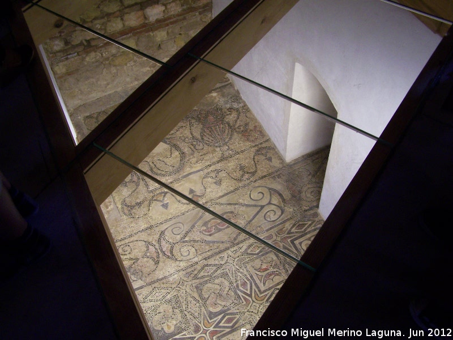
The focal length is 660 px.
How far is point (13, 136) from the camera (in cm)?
259.1
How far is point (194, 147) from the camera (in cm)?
328.4
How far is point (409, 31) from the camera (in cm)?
351.0
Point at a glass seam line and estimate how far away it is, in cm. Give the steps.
Pixel: (206, 209)
Endpoints: (94, 144), (315, 270)
Size in the image = sqrt((315 - 94)^2 + (270 - 144)^2) = 254 px
Real size: about 100.0 cm
Depth = focal length * real size / size in the image = 660 * 100.0 / 254 = 259.8 cm
